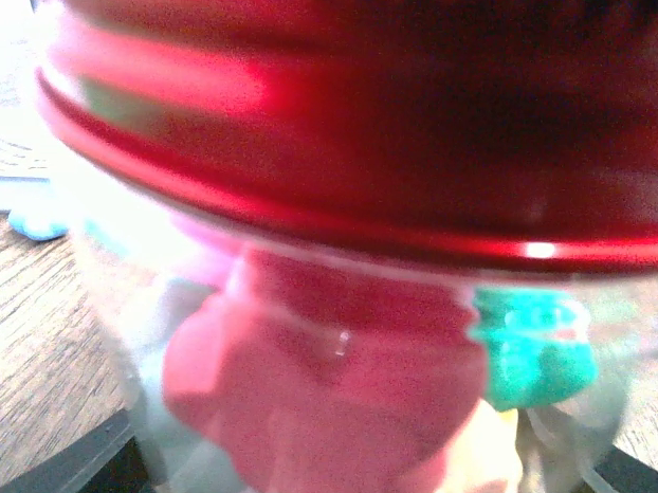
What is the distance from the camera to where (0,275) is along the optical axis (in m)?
0.155

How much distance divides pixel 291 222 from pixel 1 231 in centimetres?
12.3

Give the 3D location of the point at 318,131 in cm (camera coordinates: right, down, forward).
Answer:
(-0.5, -5.6, 20.2)

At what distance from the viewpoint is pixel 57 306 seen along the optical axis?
147 millimetres

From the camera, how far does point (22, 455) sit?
4.17 inches

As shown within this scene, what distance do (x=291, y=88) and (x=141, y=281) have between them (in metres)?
0.116

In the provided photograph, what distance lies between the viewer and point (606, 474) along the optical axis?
0.053 meters

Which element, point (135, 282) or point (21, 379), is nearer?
point (21, 379)

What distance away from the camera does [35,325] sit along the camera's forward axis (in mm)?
139

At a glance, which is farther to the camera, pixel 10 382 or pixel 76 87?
pixel 76 87

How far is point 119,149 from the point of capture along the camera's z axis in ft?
0.663

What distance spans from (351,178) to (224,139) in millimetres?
65

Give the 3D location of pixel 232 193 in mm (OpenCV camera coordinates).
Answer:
(-45, -25, 192)

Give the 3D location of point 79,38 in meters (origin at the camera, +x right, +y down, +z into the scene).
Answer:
(-0.132, -0.110, 0.218)

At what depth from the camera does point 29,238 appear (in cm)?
17.4

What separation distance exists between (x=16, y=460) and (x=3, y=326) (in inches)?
2.01

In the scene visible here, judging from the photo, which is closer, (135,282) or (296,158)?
(135,282)

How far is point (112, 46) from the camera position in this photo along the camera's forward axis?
21.4cm

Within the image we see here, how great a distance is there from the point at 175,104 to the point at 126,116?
2.5 cm

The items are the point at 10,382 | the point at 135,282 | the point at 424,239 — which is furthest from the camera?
the point at 424,239

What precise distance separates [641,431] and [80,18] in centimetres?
30.8

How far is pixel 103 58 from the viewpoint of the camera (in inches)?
8.44

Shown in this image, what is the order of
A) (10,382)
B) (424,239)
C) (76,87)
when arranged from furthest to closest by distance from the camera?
(76,87) > (424,239) > (10,382)
